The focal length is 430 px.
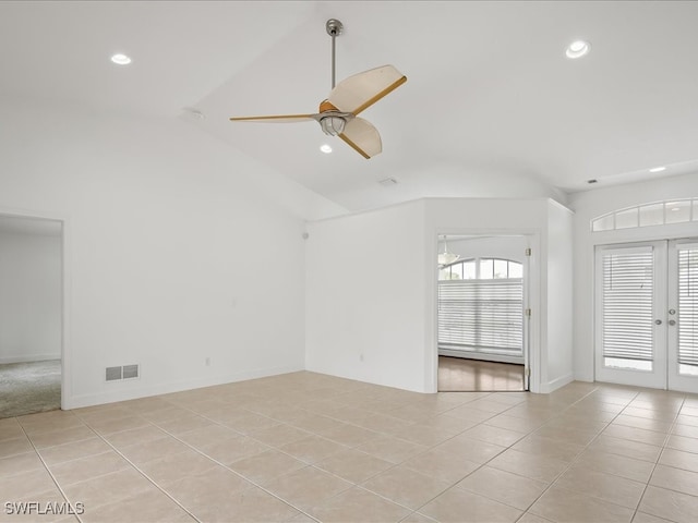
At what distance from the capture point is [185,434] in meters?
3.93

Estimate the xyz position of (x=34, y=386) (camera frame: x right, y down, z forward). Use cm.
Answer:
(-426, 169, 581)

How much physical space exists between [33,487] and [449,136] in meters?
4.95

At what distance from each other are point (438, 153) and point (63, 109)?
4.36 meters

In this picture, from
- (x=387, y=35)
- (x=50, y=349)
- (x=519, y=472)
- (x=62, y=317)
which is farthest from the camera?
(x=50, y=349)

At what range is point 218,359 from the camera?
19.8 feet

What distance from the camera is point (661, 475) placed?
3.09m

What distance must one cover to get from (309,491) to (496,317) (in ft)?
21.7

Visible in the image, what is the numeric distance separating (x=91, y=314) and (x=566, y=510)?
4.91 m

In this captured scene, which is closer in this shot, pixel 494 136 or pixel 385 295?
pixel 494 136

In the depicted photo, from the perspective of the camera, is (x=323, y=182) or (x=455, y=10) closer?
(x=455, y=10)

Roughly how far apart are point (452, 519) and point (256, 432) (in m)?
2.10

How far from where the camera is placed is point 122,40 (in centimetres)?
362

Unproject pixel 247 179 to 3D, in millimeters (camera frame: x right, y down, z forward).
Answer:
(-1532, -1237, 6453)

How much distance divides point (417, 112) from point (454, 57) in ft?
3.12

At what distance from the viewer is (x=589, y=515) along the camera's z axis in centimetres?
252

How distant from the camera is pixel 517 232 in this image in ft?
18.7

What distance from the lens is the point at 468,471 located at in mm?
3127

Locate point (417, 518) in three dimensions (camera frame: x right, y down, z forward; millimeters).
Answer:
(393, 1482, 2479)

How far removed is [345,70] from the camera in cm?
426

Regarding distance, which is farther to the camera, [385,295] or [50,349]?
[50,349]

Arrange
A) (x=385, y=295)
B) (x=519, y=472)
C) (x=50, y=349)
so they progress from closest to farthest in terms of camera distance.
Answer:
(x=519, y=472)
(x=385, y=295)
(x=50, y=349)

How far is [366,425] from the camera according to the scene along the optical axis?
421 cm
